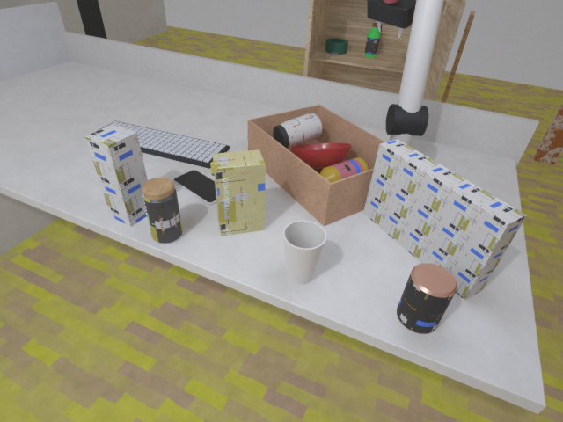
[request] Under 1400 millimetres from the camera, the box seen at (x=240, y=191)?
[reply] Yes.
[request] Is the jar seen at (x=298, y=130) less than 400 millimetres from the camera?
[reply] No.
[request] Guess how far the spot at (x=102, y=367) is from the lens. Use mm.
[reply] 1318
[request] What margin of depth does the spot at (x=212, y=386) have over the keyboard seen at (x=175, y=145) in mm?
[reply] 178
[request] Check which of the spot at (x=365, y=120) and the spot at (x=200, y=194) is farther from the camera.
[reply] spot at (x=365, y=120)
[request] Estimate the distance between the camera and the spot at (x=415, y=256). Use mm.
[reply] 782
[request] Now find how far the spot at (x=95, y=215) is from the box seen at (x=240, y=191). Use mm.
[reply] 374
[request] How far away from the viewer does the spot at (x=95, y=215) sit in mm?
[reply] 850
